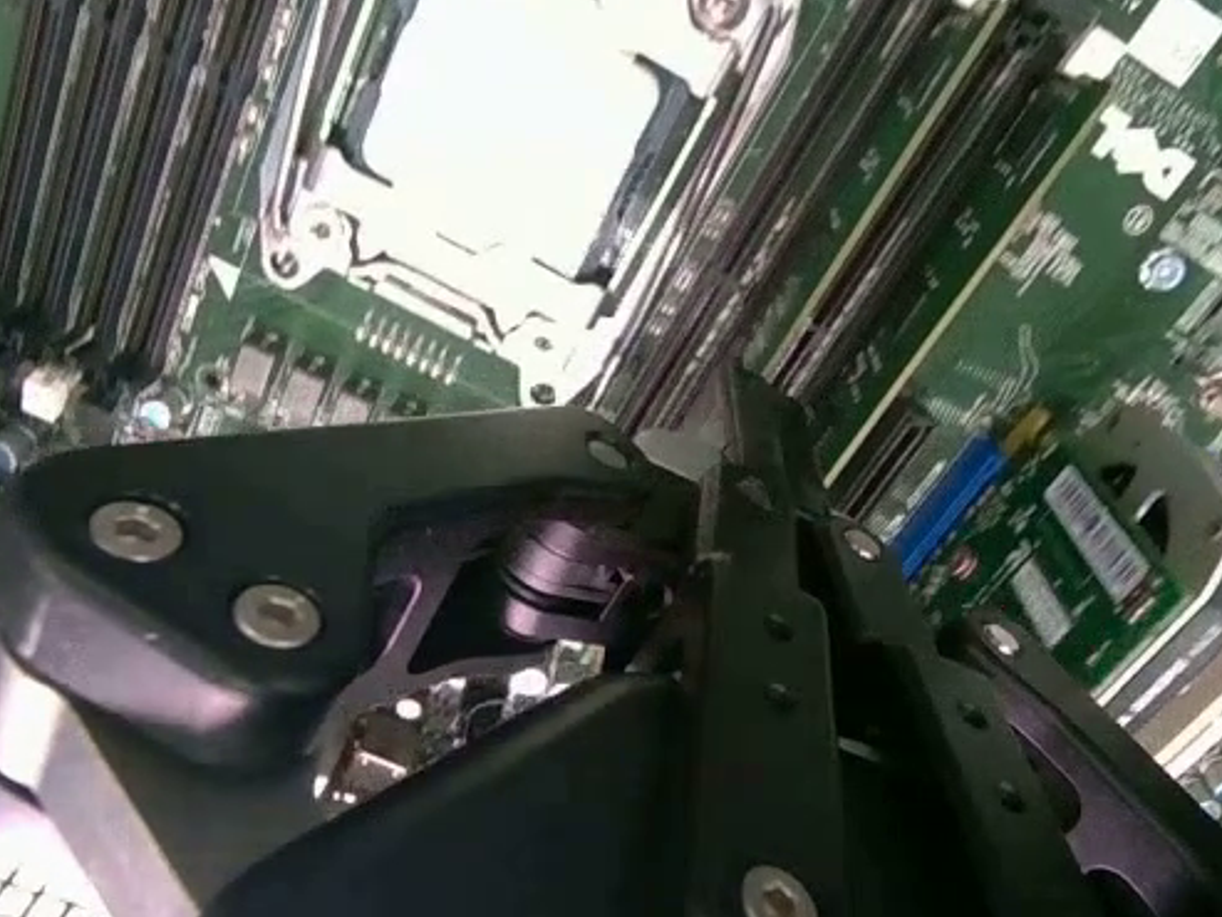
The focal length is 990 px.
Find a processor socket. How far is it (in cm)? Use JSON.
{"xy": [549, 70], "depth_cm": 16.7}
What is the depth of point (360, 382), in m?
0.20
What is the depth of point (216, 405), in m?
0.21
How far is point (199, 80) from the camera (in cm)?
17.4
